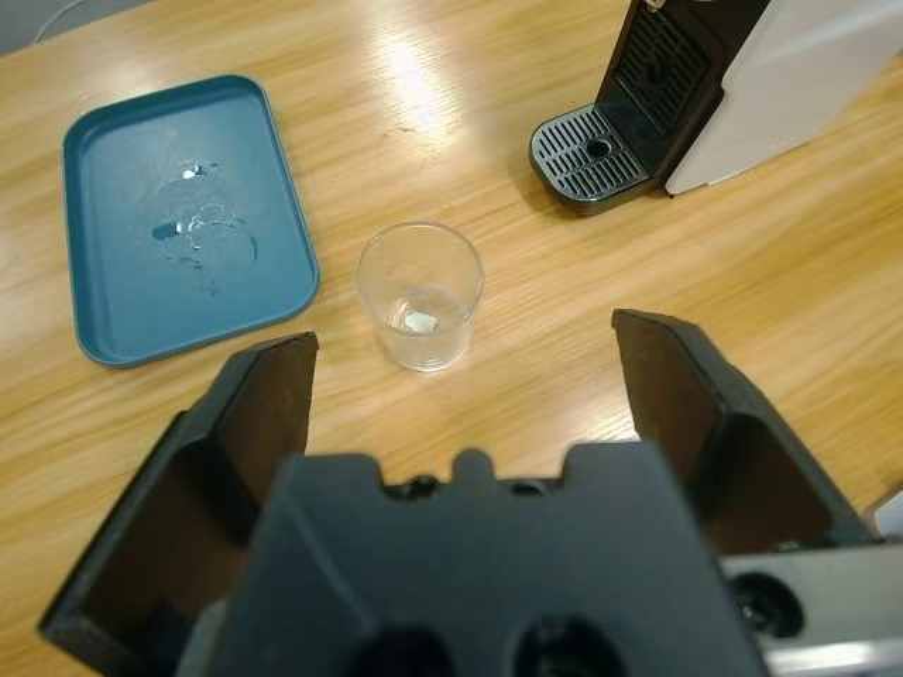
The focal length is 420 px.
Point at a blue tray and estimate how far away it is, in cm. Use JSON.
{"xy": [192, 250], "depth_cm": 32.0}
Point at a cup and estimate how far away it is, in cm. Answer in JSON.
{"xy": [421, 278], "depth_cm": 32.2}
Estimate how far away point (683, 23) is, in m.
0.247
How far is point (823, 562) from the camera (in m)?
0.049
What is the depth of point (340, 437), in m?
0.287
